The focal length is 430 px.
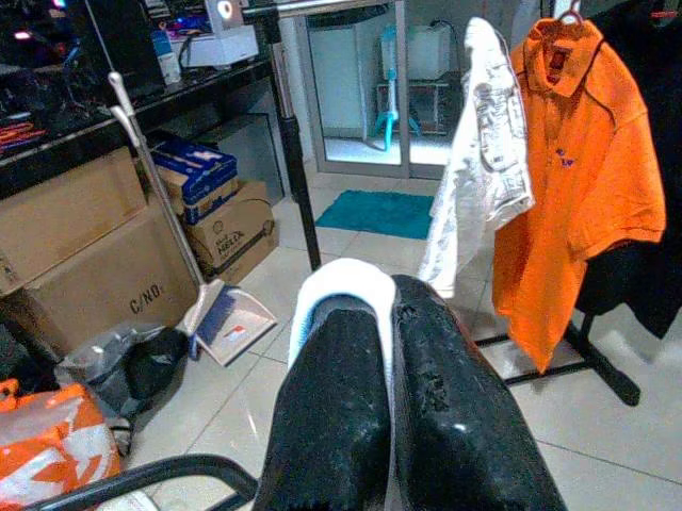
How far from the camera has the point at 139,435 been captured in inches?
42.65

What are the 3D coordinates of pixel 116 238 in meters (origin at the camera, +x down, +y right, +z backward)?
(-0.035, -0.616, -1.172)

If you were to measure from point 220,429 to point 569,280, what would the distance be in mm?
873

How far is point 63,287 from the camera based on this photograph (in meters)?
1.072

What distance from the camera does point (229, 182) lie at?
4.847ft

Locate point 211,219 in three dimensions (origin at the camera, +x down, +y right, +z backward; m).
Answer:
(-0.104, -0.423, -1.400)

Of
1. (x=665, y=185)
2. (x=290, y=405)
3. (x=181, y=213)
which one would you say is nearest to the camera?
(x=290, y=405)

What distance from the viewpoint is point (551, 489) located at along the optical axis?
56 millimetres

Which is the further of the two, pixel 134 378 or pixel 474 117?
pixel 134 378

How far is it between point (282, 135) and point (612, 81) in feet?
1.702

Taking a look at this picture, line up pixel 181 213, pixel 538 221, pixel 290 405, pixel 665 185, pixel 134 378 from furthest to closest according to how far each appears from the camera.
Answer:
pixel 181 213
pixel 134 378
pixel 538 221
pixel 665 185
pixel 290 405

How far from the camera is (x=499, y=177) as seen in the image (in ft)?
2.374

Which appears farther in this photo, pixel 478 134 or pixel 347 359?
pixel 478 134

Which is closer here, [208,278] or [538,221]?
[538,221]

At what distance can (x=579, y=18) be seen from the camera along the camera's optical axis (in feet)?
2.289

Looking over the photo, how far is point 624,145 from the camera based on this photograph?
62.5 cm

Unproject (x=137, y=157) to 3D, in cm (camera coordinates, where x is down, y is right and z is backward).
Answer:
(-29.3, -62.5, -131.5)

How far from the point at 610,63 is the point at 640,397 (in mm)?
741

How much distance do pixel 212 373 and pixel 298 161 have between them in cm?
75.3

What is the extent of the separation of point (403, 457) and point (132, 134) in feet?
3.852

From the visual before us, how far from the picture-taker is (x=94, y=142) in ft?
3.582

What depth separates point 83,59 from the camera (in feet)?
3.682

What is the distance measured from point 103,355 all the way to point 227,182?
65.8 centimetres
